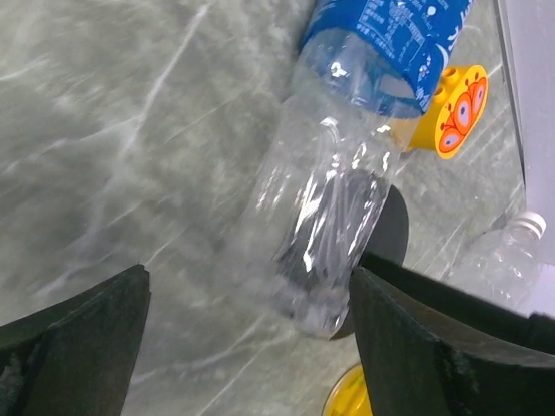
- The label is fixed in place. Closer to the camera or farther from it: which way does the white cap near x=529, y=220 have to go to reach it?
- closer
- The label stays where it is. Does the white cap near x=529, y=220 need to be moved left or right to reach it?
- left
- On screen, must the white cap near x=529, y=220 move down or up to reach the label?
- up
